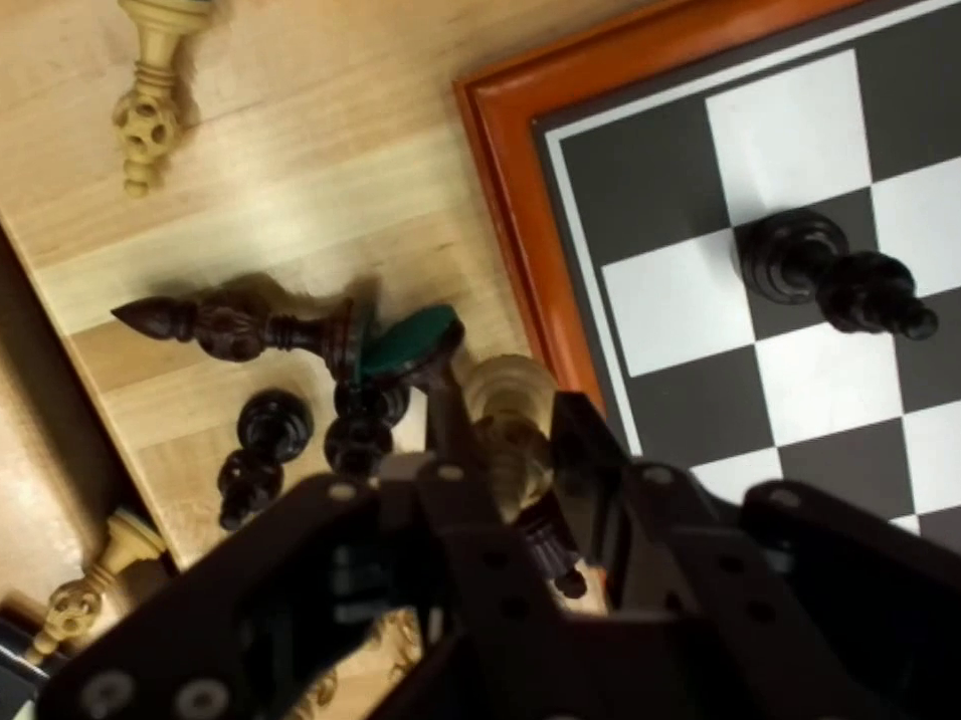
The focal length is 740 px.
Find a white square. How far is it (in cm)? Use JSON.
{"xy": [789, 134], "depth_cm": 20.9}
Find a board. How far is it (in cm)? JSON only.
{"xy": [847, 118], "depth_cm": 20.6}
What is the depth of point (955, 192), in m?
0.21
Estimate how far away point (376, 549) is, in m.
0.12
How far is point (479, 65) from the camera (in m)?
0.23
